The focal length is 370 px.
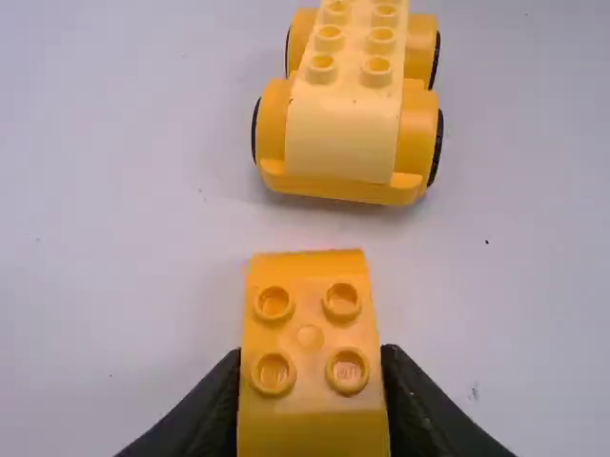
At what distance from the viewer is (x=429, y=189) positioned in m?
0.137

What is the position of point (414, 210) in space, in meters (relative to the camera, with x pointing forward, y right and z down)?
(0.131, 0.036, -0.008)

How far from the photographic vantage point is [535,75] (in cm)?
17.2

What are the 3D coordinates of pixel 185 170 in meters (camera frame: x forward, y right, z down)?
(0.145, -0.050, -0.024)

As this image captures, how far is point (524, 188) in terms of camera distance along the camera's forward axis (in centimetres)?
13.6

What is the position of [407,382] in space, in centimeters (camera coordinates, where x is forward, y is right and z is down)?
(7.2, 1.8, 2.9)

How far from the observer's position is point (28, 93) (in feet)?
0.574

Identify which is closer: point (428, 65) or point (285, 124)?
point (285, 124)

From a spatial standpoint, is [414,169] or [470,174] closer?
[414,169]

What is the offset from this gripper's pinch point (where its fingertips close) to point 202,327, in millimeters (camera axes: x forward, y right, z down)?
(16, -33, -6)

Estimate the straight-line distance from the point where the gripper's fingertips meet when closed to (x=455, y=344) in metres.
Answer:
0.042

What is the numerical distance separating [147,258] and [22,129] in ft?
0.319

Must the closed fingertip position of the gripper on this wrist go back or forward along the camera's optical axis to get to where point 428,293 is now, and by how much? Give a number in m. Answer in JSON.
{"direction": "forward", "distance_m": 0.020}

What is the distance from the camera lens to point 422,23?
0.134 m

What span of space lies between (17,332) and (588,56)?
0.852ft

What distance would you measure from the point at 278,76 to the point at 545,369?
157 mm

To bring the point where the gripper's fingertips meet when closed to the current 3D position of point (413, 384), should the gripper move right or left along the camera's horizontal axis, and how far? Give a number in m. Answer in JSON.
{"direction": "right", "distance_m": 0.019}

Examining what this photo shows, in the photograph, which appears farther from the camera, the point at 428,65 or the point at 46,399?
the point at 428,65

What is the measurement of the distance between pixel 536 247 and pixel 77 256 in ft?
0.504

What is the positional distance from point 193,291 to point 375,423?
68 mm

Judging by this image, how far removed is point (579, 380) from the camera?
0.100 meters

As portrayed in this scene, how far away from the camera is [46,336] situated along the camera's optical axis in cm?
11.0

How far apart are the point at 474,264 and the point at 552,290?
0.024 m

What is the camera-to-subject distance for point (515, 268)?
118mm

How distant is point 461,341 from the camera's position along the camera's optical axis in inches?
4.18
